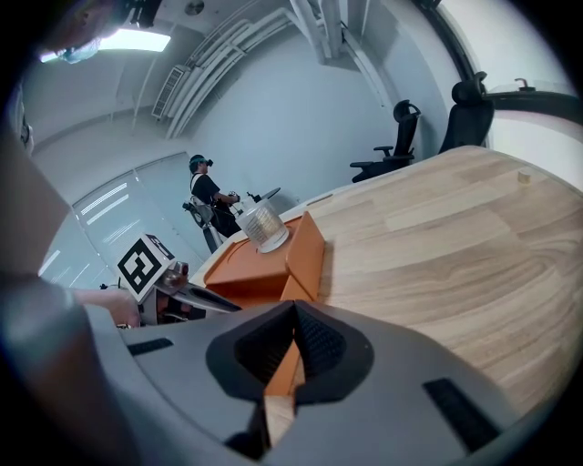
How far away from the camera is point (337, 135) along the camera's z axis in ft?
5.153

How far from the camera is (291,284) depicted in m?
0.155

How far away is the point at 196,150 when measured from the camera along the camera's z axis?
7.245 feet

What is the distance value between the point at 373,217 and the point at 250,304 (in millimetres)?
306

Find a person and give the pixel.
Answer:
(205,196)

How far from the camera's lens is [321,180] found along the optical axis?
201.9 cm

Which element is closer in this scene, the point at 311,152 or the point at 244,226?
the point at 244,226

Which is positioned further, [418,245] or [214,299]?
[214,299]

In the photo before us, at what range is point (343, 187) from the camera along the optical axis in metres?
0.524

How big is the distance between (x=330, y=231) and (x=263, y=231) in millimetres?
162

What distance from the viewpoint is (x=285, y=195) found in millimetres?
2339

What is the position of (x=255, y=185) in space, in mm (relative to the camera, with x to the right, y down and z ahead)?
(-687, -853, 2352)

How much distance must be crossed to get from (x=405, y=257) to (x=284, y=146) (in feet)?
7.141

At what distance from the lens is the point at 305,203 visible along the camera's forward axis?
610 millimetres

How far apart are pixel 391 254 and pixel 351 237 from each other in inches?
3.55

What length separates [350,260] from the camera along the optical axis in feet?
0.692

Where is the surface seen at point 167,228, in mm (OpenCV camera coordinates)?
(-1925, -57, 1661)

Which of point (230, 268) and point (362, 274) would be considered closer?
point (362, 274)
